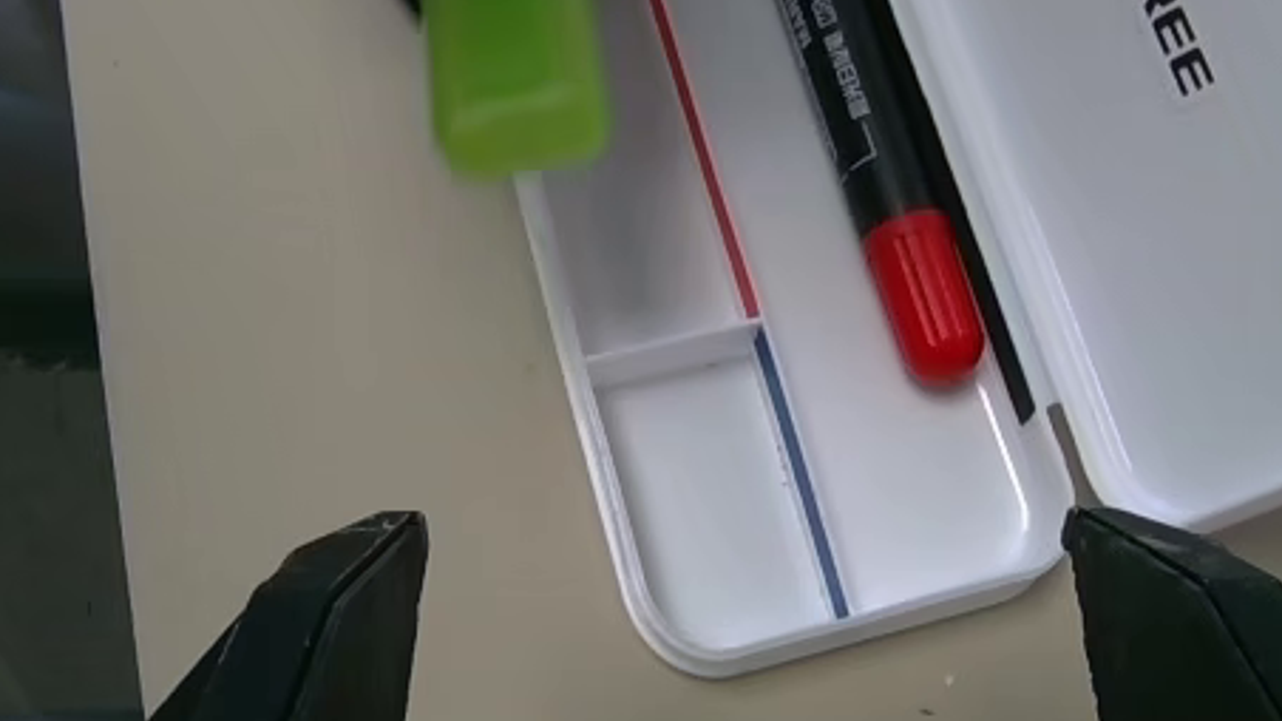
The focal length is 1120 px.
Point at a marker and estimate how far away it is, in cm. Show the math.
Position in the image: (909, 239)
Edges: (824, 132), (899, 105)
Apparent span = sqrt((899 - 824)**2 + (132 - 105)**2) = 80 px
Actual span ~ 1.6 cm
Depth = focal length * actual span / apparent span = 1120 * 1.6 / 80 = 22.4 cm
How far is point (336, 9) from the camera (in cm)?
24.1
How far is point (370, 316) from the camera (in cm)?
22.4
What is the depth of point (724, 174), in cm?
23.0
